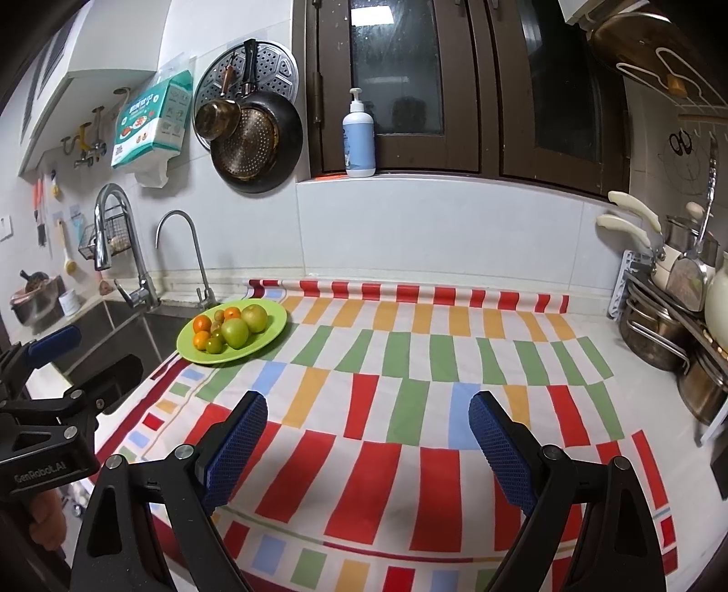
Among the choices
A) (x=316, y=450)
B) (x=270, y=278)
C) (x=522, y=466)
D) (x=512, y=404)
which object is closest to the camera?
(x=522, y=466)

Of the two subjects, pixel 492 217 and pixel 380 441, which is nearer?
pixel 380 441

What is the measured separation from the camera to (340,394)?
1.155 feet

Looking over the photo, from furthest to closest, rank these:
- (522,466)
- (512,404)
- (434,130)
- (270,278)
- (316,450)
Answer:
(270,278)
(434,130)
(512,404)
(316,450)
(522,466)

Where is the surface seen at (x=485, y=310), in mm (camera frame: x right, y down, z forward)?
(236, -6, 528)

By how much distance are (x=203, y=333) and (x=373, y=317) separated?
1.028 feet

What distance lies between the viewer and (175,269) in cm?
69.3

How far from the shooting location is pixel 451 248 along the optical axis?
1.713ft

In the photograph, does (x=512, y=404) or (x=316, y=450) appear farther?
(x=512, y=404)

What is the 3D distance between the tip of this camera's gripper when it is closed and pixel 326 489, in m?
0.17

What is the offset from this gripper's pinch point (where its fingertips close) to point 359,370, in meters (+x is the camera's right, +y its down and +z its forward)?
(-0.012, 0.044, 0.263)

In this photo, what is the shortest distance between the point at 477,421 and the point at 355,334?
38.4 cm

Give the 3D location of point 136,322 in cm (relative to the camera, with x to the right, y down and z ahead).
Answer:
(-64.5, 2.3, 58.9)

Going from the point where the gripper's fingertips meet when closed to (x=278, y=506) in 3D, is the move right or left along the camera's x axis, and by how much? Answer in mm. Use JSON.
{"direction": "left", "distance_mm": 86}

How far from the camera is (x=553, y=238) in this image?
0.46m

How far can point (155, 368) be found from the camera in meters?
0.42

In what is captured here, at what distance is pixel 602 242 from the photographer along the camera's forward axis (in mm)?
429

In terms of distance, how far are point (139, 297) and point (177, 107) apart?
20.21 inches

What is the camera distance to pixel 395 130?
493 millimetres

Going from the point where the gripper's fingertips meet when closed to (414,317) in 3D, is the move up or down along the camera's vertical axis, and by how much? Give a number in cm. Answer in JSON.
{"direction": "up", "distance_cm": 2.9}

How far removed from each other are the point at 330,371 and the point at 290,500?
19.9 centimetres

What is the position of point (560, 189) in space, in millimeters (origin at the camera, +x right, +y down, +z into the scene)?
(416, -268, 456)

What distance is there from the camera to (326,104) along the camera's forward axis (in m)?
0.48

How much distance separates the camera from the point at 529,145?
43.4 cm

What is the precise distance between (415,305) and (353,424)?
312mm

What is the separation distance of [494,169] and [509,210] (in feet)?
0.34

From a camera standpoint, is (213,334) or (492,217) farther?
(492,217)
